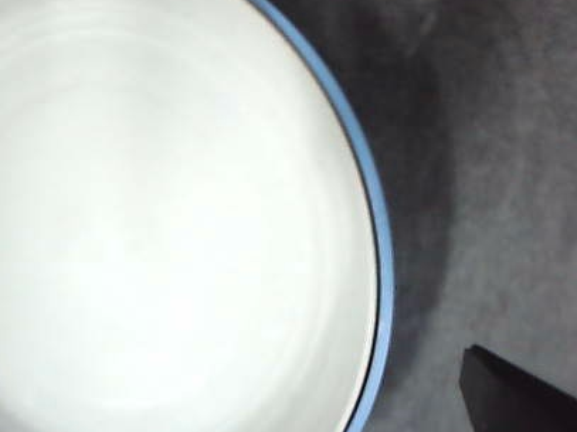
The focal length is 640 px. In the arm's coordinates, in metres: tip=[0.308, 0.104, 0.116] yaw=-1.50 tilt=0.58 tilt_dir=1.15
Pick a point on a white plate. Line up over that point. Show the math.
White plate: at (91, 177)
Spot straight below the gripper: (353, 293)
Error right in the picture ≈ -0.100 m
Error up in the picture ≈ 0.030 m
Picture right, in the arm's axes = (cos(yaw), sin(yaw)) = (cos(-1.50), sin(-1.50)) = (0.071, -0.997)
Picture up, in the arm's axes = (-sin(yaw), cos(yaw)) = (0.997, 0.071)
Move = error right × picture right + error up × picture up = -0.100 × (0.071, -0.997) + 0.030 × (0.997, 0.071) = (0.023, 0.102) m
Target = tip + move = (0.308, 0.104) + (0.023, 0.102) = (0.331, 0.206) m
Distance to move = √(0.023² + 0.102²) = 0.105 m
Lined up before moving (within 0.02 m)? 0.105 ≥ 0.02, so no
